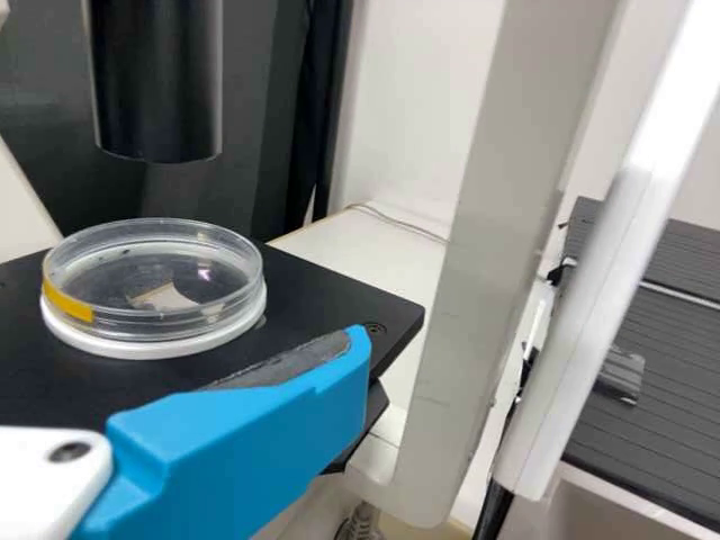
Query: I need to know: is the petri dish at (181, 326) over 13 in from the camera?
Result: No.
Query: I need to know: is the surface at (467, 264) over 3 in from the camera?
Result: Yes.
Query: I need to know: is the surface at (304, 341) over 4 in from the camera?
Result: Yes.
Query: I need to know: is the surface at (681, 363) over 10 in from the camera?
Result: Yes.
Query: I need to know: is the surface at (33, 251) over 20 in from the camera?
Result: No.
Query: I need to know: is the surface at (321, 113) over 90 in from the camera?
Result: No.
